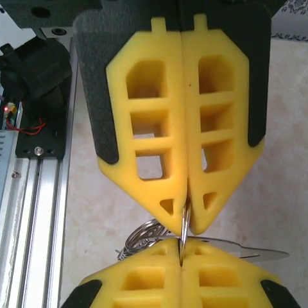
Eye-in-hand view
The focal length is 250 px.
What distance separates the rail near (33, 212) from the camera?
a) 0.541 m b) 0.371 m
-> b)
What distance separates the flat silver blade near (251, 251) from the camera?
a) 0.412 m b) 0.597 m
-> a)
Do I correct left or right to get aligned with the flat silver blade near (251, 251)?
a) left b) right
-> b)
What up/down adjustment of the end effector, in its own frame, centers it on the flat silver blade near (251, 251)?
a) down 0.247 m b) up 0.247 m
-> a)
